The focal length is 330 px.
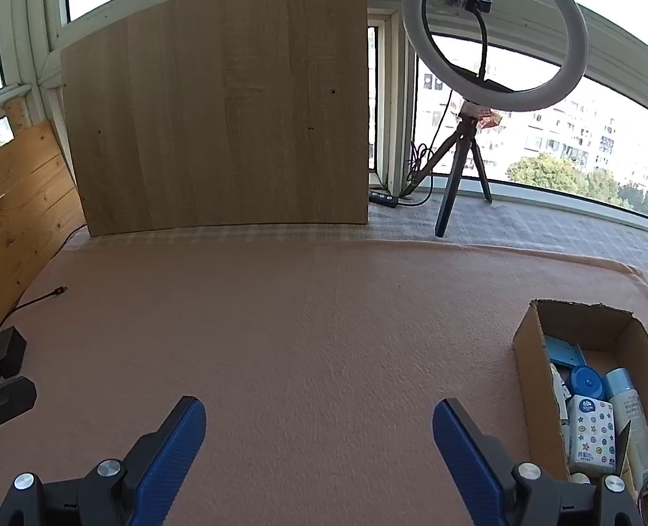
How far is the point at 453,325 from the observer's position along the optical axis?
0.349 meters

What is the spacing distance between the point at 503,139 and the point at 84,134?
0.807m

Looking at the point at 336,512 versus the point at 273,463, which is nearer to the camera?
the point at 336,512

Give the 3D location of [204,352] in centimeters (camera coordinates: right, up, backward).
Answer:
(-12.9, -9.4, -33.2)

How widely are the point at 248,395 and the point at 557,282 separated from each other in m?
0.442

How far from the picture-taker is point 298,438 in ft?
0.835

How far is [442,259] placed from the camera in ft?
1.458

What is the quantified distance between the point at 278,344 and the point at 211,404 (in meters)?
0.095

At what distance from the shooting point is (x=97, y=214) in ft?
1.790

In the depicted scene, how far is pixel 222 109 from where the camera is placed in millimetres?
453

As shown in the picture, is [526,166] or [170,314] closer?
[170,314]

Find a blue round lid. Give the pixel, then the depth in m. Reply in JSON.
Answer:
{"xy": [588, 382], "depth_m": 0.247}

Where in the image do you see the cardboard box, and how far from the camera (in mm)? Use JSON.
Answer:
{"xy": [529, 369], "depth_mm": 264}

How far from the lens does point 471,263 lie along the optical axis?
1.430 ft

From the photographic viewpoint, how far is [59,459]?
216 mm

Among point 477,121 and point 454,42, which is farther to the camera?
point 477,121

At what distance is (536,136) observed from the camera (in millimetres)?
551

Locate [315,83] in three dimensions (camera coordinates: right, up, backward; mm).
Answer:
(-11, 260, -428)

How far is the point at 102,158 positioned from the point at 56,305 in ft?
0.908

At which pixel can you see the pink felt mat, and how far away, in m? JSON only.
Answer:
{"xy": [317, 326], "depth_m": 0.357}

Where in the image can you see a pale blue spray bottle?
(631, 423)

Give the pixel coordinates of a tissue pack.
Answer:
(592, 436)
